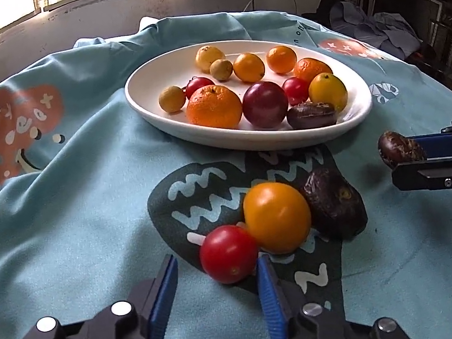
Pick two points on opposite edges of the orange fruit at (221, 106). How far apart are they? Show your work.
True span: about 4.2 cm
Edge pixels: (188, 102), (242, 109)
Apparent span = sqrt((242 - 188)^2 + (109 - 102)^2) = 54 px
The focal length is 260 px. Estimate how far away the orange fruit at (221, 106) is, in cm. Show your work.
Distance from the camera = focal length * true span / apparent span = 260 * 4.2 / 54 = 20.2 cm
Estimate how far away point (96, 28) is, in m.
0.76
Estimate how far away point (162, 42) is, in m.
0.35
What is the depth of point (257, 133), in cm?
15.7
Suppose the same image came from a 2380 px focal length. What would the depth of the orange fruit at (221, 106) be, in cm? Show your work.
Distance from the camera = focal length * true span / apparent span = 2380 * 4.2 / 54 = 185.1 cm
